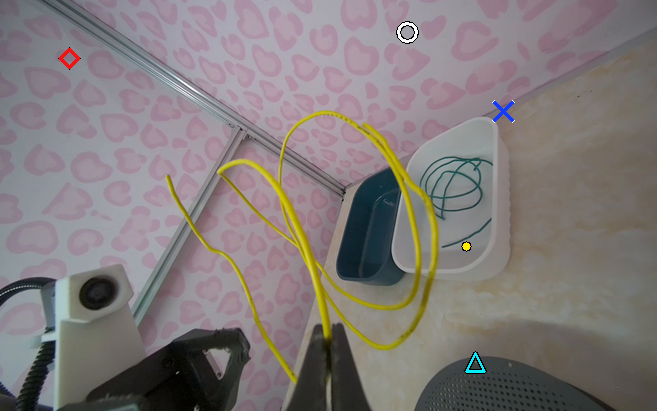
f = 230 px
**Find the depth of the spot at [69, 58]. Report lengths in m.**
0.560

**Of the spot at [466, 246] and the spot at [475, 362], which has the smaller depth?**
spot at [475, 362]

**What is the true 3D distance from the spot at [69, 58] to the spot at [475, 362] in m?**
0.975

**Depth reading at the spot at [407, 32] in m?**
0.395

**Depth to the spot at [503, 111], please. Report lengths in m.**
0.423

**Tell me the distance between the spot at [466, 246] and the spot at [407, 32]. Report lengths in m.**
0.349

